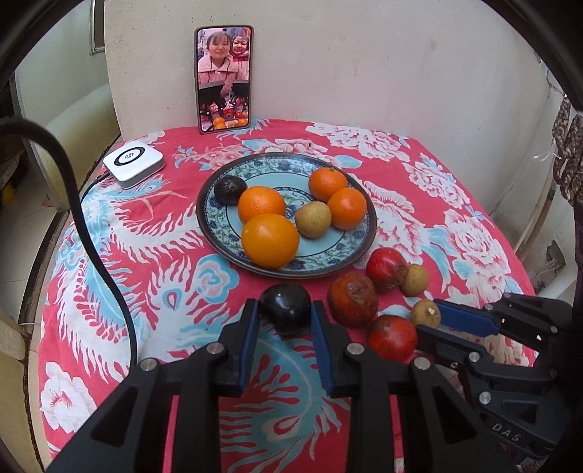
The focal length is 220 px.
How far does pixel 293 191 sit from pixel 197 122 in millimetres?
210

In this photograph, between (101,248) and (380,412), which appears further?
(101,248)

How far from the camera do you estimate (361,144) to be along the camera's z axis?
296mm

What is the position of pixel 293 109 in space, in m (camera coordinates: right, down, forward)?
(0.018, -0.218, 0.299)

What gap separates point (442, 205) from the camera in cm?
23.4

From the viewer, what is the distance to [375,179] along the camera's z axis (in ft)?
0.79

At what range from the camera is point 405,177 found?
0.26 meters

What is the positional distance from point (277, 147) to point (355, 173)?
100 mm

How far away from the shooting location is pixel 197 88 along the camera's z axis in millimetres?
221

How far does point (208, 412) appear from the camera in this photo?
49 mm

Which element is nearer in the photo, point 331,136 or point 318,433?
point 318,433

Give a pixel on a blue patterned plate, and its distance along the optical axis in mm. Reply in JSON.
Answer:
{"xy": [328, 251], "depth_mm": 163}

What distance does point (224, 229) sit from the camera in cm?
16.3

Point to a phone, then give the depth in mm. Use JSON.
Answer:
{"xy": [224, 78], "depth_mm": 224}

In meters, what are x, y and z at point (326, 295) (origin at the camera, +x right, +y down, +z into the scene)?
(0.029, 0.030, 0.142)

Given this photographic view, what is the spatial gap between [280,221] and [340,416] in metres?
0.12

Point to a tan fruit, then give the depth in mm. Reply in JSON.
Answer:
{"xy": [313, 219], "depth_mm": 152}

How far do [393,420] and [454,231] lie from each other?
0.700ft

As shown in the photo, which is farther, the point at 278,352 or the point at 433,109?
the point at 433,109

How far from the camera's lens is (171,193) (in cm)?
18.8

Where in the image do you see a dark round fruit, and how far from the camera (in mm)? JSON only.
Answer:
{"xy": [286, 307], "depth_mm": 110}

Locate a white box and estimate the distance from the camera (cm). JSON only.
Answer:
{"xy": [133, 164], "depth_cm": 19.5}
